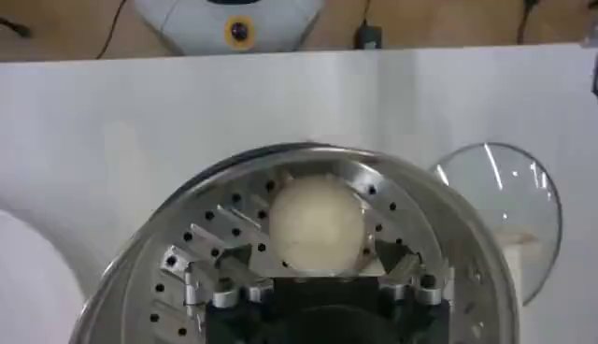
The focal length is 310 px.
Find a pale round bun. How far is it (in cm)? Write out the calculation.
Position in the image: (316, 216)
Edge pixels: (269, 225), (363, 225)
Span in the image = 363 - 269 = 94 px
Physical span ≈ 7.0 cm
Distance from the camera = focal length · physical span / span in the image = 310 · 7.0 / 94 = 23.1 cm
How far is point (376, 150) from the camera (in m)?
0.425
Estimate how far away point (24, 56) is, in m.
0.972
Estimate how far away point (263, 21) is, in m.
0.861
